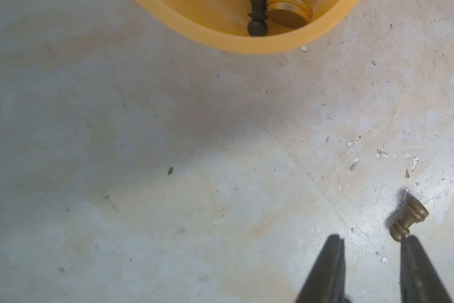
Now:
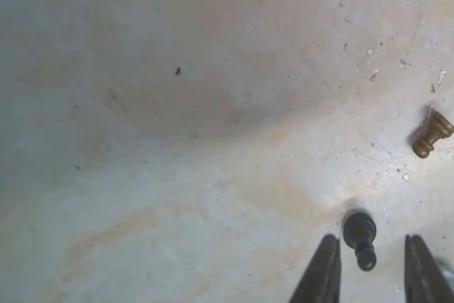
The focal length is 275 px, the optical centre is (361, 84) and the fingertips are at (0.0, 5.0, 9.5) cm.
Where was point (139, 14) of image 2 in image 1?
[138, 120]
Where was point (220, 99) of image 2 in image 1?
[209, 195]
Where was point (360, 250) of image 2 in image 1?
out of view
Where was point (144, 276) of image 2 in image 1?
out of view
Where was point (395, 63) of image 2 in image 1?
[373, 152]
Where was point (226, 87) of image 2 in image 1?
[215, 183]
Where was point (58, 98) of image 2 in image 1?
[51, 201]
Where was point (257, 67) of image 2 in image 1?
[245, 163]
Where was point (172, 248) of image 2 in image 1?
out of view
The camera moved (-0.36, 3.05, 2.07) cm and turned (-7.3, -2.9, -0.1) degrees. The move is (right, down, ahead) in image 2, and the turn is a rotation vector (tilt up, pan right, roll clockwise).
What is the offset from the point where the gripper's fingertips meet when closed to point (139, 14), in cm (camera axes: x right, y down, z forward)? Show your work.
Same point in image 1: (138, 120)
Lens distortion: small, but non-square pixels can throw off triangulation
Estimated depth ≈ 13.4 cm
Right of the camera ≈ -10.9 cm
Down from the camera ≈ -3.2 cm
Offset = (right, down, depth) - fingertips = (-10.9, -3.2, 13.4) - (0.0, 5.0, 9.5) = (-10.9, -8.2, 3.9) cm
Would closing now pinch that exact spot? no
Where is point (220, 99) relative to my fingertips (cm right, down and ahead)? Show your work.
Same point in image 1: (209, 195)
Lens distortion: small, but non-square pixels can throw off triangulation
Estimated depth ≈ 14.6 cm
Right of the camera = (x - centre x) * depth / focal length = (220 - 361) * 14.6 / 275 = -7.5 cm
Down from the camera = (y - centre y) * depth / focal length = (99 - 84) * 14.6 / 275 = 0.8 cm
Offset = (right, down, depth) - fingertips = (-7.5, 0.8, 14.6) - (0.0, 5.0, 9.5) = (-7.5, -4.2, 5.1) cm
Would closing now pinch that exact spot? no
